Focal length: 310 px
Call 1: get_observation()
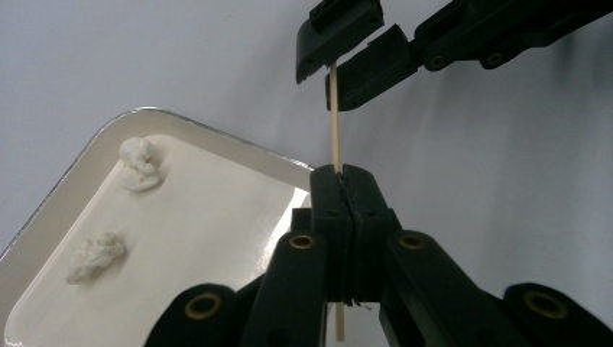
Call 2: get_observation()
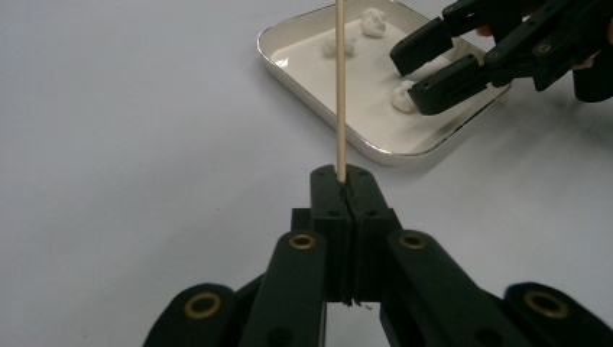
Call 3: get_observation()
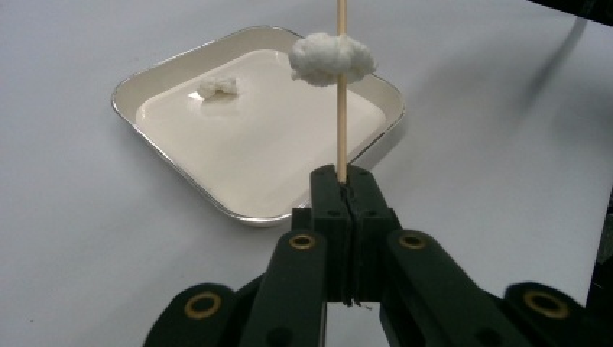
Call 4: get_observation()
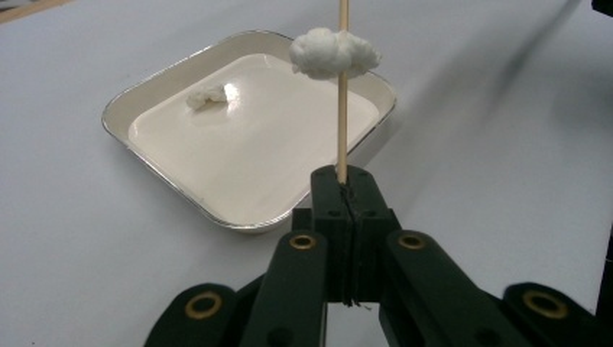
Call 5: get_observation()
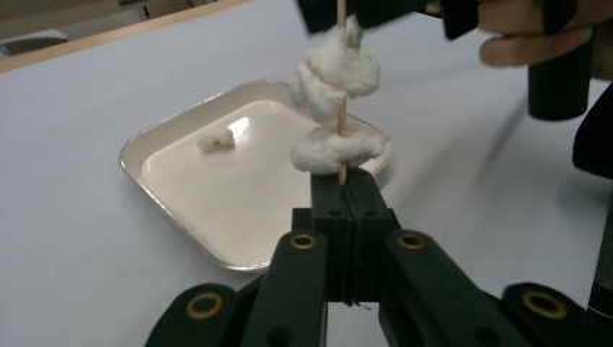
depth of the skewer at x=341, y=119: 8.0 cm
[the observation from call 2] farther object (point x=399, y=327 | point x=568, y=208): Point x=568, y=208
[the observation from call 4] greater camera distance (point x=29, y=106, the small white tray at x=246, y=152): Point x=29, y=106
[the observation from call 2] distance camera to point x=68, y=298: 13.0 cm
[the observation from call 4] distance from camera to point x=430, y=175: 18.8 cm
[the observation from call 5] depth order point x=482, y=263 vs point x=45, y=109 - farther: Point x=45, y=109
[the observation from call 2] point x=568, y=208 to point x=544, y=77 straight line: 8.1 cm
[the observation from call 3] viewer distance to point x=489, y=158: 21.2 cm
